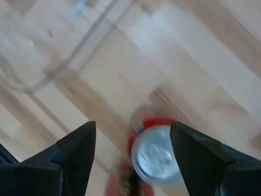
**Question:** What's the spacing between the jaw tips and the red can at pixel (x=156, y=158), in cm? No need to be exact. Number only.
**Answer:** 6

